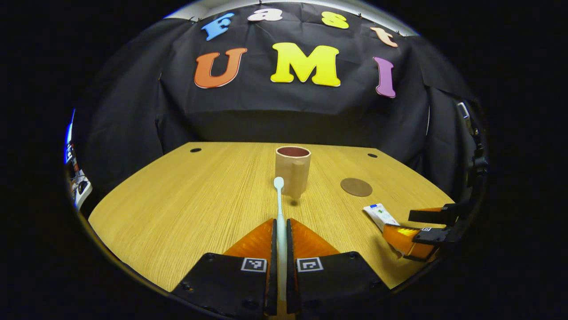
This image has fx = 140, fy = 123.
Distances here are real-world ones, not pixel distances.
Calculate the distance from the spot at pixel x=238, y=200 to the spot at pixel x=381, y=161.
~59.7cm
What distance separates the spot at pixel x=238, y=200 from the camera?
~27.2cm
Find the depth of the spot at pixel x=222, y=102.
~59.6cm
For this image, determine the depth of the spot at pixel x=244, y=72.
~55.2cm
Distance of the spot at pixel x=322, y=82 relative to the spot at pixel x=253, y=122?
~40.8cm
